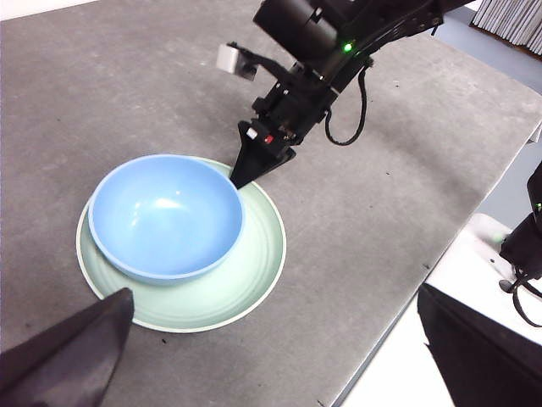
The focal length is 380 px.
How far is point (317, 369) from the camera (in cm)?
37.4
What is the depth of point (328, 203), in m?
0.519
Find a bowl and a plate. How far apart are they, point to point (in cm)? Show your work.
Bowl: at (165, 215), depth ≈ 43.3 cm
Plate: at (253, 263), depth ≈ 42.9 cm
Gap in the image plane ≈ 11.3 cm
Depth gap = 43.3 − 42.9 = 0.4 cm
Distance = √(gap in the image plane² + depth gap²) = √(11.3² + 0.4²) = 11.3 cm
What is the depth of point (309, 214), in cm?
50.0
